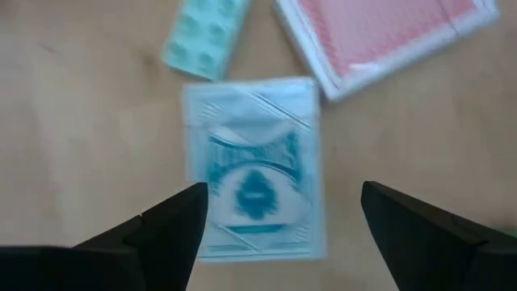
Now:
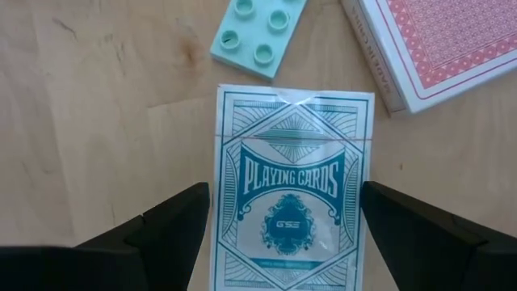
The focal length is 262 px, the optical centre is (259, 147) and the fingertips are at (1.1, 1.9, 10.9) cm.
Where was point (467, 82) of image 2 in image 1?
[374, 70]
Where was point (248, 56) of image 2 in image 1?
[194, 64]
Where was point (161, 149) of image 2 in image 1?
[134, 144]
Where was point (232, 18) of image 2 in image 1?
[181, 34]
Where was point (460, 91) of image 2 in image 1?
[369, 78]
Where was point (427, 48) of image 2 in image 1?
[338, 45]
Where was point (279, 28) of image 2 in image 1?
[218, 39]
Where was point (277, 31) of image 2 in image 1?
[217, 41]
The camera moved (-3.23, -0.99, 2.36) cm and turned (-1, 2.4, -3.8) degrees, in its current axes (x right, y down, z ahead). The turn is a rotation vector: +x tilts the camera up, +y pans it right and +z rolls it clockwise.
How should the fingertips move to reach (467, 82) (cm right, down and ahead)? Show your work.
In image 1: (374, 70)
Lens distortion: small
Without the rotation = (374, 70) rotated by (1, -2.4, 3.8) degrees = (367, 74)
Disparity in x = 367 - 467 = -100 px
Pixels from centre = 367 - 259 = 108 px
Depth = (focal length * move right - pixels from centre * move ahead) / disparity = (262 * (-3.23) - 108 * 2.36) / (-100) = (-846.26 - 254.88) / (-100) = -1101.14 / (-100) = 11.0 cm
Right of the camera: about 8.9 cm
Down from the camera: about -2.7 cm
Offset = (right, down, depth) - fingertips = (8.9, -2.7, 11.0) - (1.1, 1.9, 10.9) = (7.8, -4.6, 0.1) cm
If I closed now, would that point be between the fingertips? no
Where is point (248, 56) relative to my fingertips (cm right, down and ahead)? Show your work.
In image 1: (194, 64)
Lens distortion: small
Without the rotation = (194, 64) rotated by (1, -2.4, 3.8) degrees = (188, 53)
Disparity in x = 188 - 248 = -60 px
Pixels from centre = 188 - 259 = -71 px
Depth = (focal length * move right - pixels from centre * move ahead) / disparity = (262 * (-3.23) - (-71) * 2.36) / (-60) = (-846.26 - (-167.56)) / (-60) = -678.7 / (-60) = 11.3 cm
Right of the camera = (x - centre x) * depth / focal length = (248 - 259) * 11.3 / 262 = -0.5 cm
Down from the camera = (y - centre y) * depth / focal length = (56 - 147) * 11.3 / 262 = -3.9 cm
Offset = (right, down, depth) - fingertips = (-0.5, -3.9, 11.3) - (1.1, 1.9, 10.9) = (-1.6, -5.8, 0.4) cm
If I closed now, would that point be between the fingertips? no
